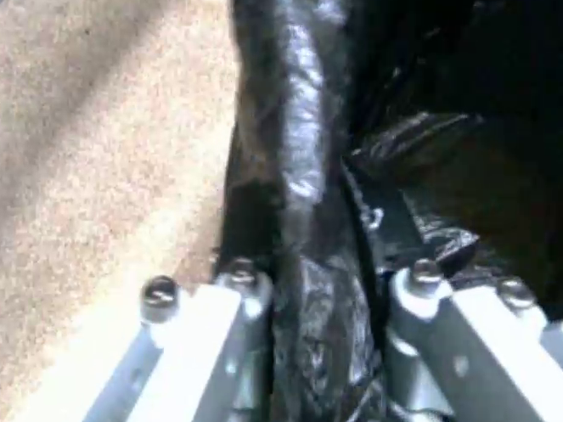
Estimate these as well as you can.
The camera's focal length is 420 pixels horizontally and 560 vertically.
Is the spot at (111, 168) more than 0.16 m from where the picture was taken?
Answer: Yes.
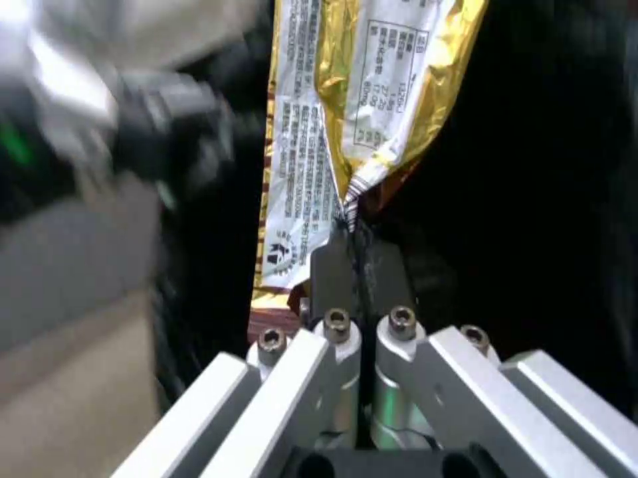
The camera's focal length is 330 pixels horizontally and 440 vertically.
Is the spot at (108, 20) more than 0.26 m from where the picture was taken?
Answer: Yes.
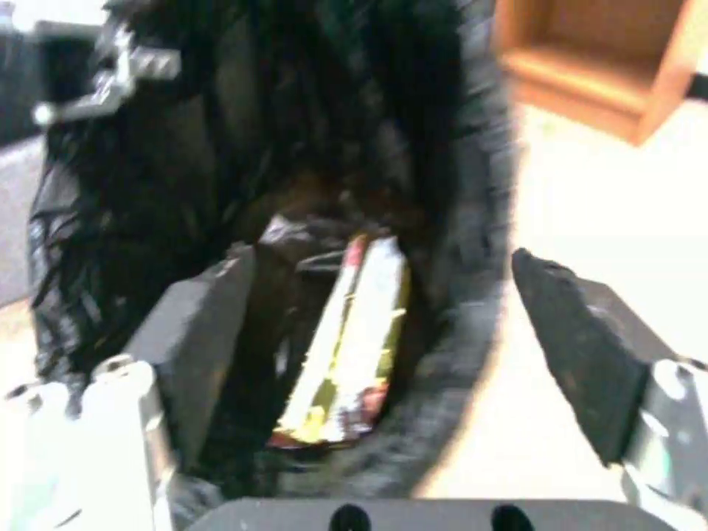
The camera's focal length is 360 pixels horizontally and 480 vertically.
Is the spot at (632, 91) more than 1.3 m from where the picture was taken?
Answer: No.
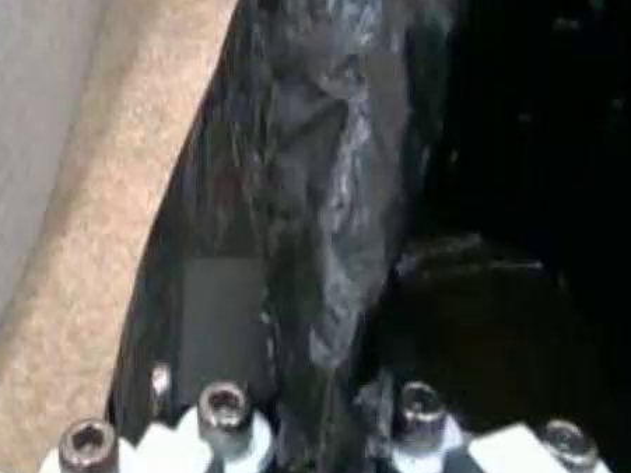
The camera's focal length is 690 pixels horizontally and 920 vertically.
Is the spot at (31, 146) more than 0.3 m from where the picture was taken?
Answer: Yes.
